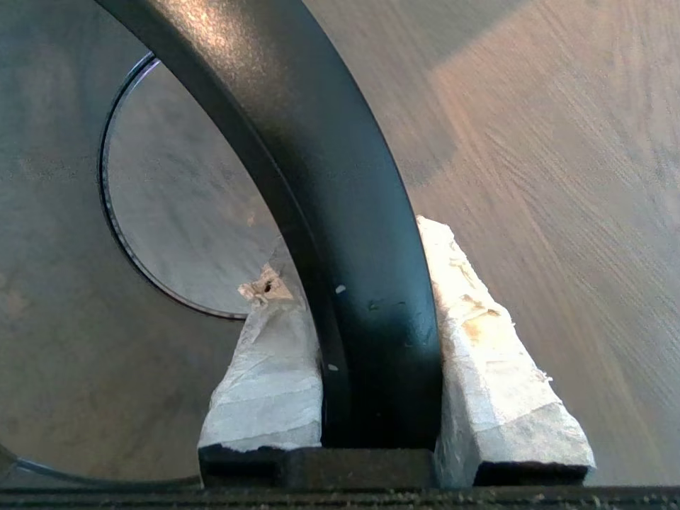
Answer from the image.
lens-to-point at 499,290 distance: 21 inches
lens-to-point at 661,247 distance: 23 inches
lens-to-point at 213,215 distance: 19 inches
